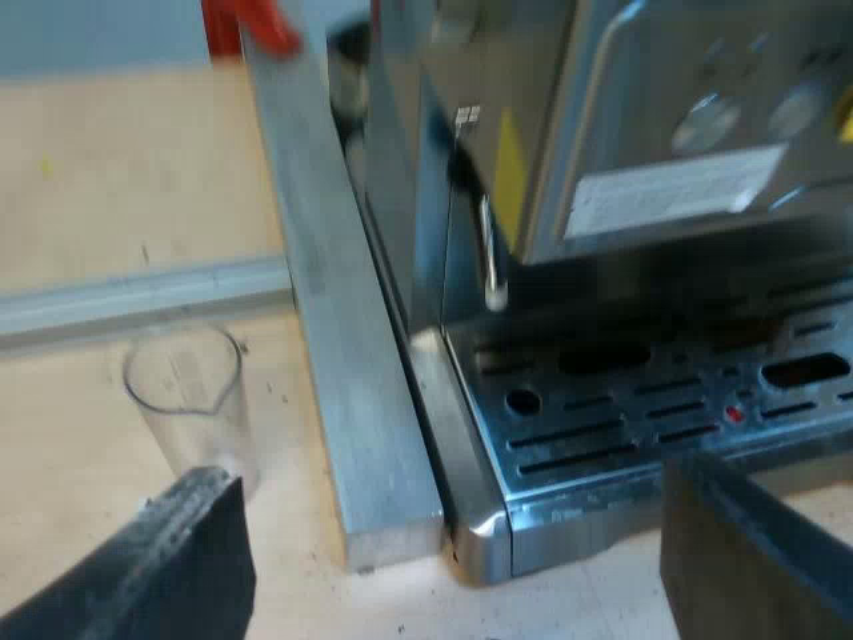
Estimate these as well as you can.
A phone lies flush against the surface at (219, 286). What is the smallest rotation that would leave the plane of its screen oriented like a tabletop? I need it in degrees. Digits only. 15
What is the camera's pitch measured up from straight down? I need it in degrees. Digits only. 39
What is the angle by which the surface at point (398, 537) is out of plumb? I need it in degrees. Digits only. 1
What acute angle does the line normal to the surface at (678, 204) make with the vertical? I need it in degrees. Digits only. 89
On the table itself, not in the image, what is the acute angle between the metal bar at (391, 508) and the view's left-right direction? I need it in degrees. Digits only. 76
